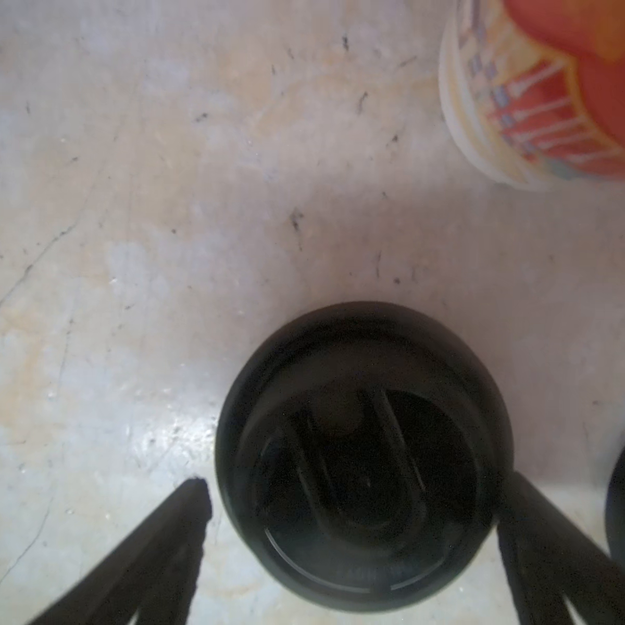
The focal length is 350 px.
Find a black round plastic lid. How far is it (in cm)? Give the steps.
Position in the image: (364, 439)
Opposite edges: (276, 577), (450, 333)
Size in pixels = sqrt((450 - 276)^2 + (577 - 333)^2) = 300 px
Real size: about 8.2 cm
Distance from the camera = focal length * real size / size in pixels = 350 * 8.2 / 300 = 9.6 cm
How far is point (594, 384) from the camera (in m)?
0.11
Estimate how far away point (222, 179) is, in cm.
10.1
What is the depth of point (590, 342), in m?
0.11
